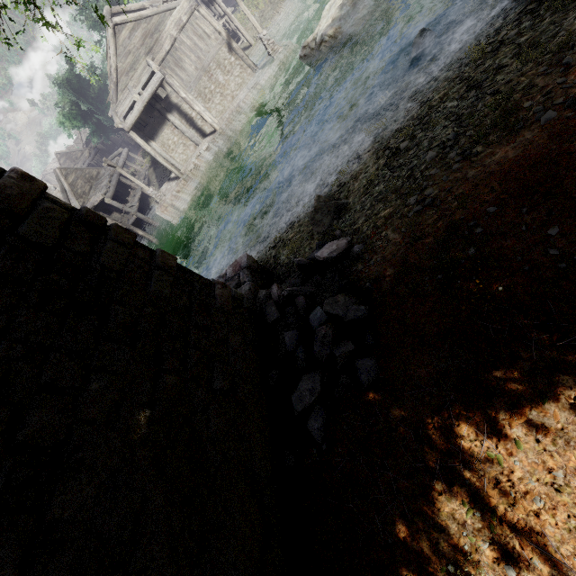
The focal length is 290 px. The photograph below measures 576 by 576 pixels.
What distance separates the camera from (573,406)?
9.17 feet

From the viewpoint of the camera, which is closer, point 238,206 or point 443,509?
point 443,509

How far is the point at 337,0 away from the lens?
48.6 ft

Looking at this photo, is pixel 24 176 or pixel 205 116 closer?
pixel 24 176

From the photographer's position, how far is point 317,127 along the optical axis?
13.7m

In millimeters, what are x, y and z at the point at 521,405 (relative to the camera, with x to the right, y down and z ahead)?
(2461, 1238, 3035)

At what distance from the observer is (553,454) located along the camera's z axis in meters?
2.74

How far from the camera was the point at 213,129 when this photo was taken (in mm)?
23406

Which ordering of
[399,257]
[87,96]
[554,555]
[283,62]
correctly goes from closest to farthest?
[554,555] < [399,257] < [283,62] < [87,96]

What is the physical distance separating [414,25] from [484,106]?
915 centimetres

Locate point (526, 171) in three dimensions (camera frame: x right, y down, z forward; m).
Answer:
(3.44, -1.68, 4.16)

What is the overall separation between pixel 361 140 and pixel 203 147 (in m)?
17.2

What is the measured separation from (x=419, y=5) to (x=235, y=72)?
14.8 metres

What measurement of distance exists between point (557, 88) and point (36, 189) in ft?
26.3

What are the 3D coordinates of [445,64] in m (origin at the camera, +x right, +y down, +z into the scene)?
(4.47, -6.37, 8.20)

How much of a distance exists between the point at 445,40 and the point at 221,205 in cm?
1355

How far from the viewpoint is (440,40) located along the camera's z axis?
921 centimetres

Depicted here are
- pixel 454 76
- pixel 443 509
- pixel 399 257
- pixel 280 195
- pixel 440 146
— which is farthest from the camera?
pixel 280 195

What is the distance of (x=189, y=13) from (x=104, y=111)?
25899 millimetres

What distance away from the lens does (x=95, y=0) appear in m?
32.4

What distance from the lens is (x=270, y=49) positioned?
66.2ft

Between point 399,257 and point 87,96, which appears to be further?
point 87,96

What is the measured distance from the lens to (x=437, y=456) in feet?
11.1
